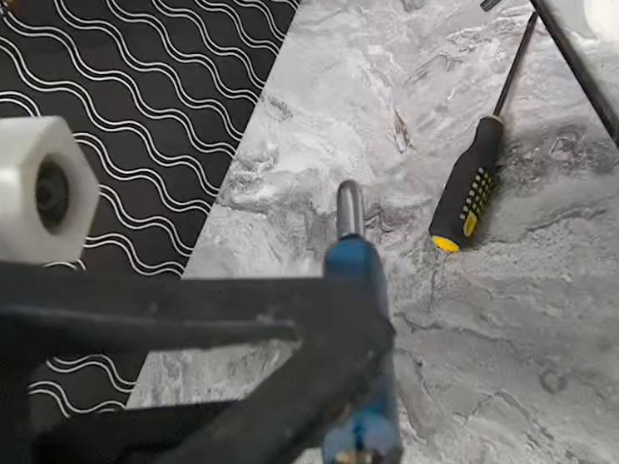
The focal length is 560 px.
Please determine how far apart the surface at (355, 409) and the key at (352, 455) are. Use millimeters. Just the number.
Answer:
8
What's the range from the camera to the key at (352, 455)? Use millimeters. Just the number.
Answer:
102
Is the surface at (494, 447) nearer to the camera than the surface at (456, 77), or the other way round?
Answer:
surface at (494, 447)
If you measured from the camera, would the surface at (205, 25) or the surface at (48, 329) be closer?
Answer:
surface at (48, 329)
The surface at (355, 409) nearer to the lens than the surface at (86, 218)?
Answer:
yes
